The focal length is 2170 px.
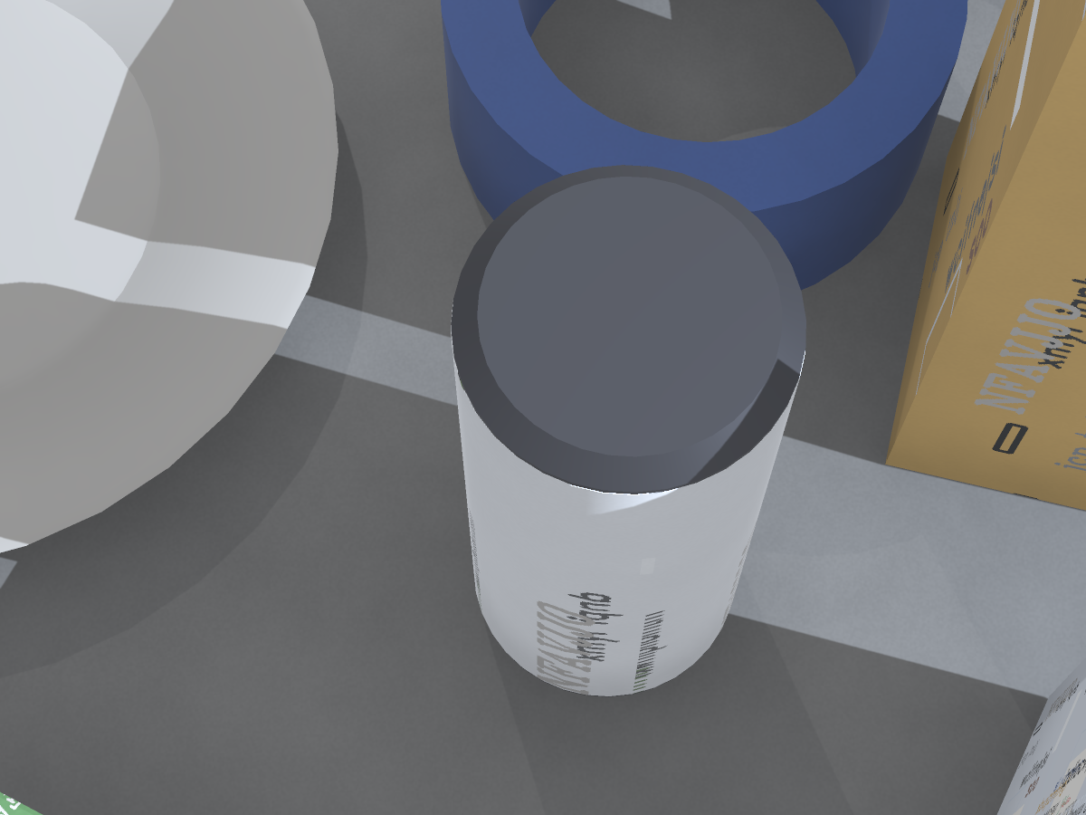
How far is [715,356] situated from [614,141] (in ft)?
0.389

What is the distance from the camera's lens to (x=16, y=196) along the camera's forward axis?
472 millimetres

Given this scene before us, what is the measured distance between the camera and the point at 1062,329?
1.230 ft

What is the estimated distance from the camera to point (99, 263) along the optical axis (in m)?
0.466

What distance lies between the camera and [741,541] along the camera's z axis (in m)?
0.372

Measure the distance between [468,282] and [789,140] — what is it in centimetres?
12.4

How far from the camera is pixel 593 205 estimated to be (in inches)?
12.86

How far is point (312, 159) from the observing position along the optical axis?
461 millimetres

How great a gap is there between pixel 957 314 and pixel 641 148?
7.9 centimetres

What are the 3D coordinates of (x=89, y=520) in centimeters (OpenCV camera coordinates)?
(-9.4, 2.3, 44.9)

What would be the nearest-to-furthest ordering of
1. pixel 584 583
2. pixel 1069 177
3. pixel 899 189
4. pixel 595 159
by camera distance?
pixel 1069 177, pixel 584 583, pixel 595 159, pixel 899 189

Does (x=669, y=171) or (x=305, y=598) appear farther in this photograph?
(x=305, y=598)

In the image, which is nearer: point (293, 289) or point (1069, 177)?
point (1069, 177)

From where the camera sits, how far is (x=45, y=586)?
0.444 meters

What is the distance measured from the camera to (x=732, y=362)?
1.041ft

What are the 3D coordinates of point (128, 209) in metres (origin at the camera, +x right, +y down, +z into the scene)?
(-0.090, -0.043, 0.470)

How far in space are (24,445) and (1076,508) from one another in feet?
0.711
